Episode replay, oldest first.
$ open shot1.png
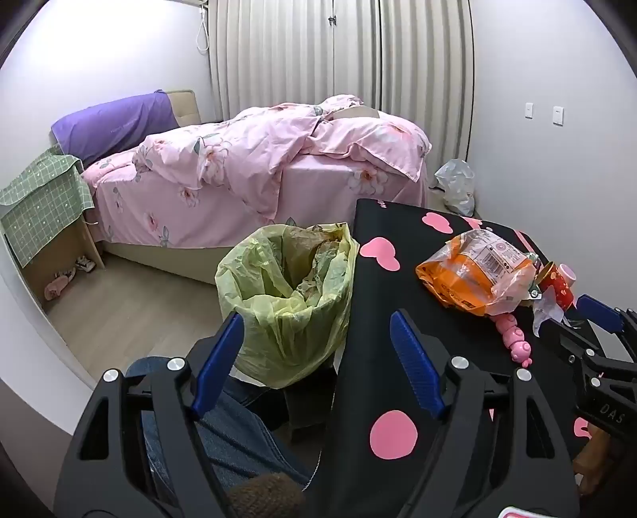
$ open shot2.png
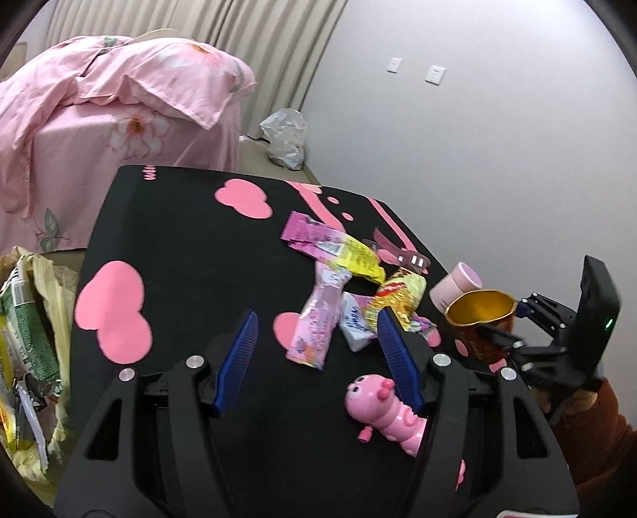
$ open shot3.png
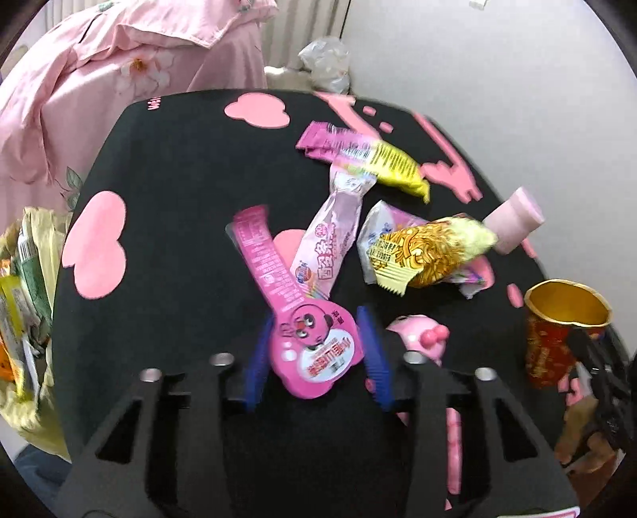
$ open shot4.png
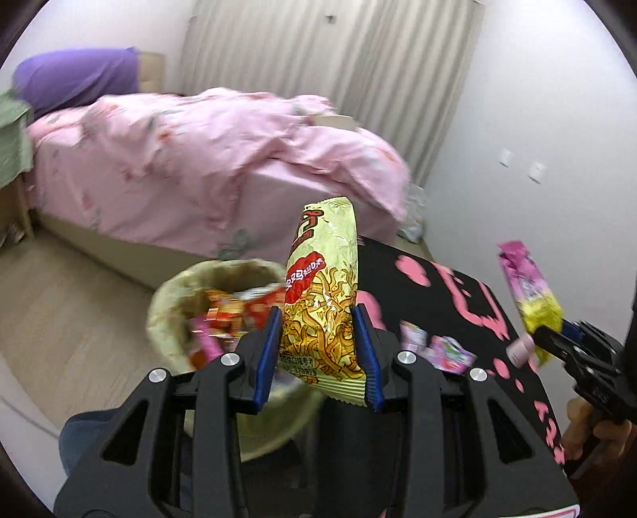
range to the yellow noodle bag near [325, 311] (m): 0.107
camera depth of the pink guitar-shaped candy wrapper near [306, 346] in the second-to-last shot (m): 0.105
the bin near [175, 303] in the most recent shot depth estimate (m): 0.265
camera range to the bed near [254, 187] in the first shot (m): 0.618
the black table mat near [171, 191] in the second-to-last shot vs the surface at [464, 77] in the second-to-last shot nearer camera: black table mat near [171, 191] in the second-to-last shot
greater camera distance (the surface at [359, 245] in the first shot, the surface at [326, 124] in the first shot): surface at [326, 124] in the first shot
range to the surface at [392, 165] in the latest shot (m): 0.502
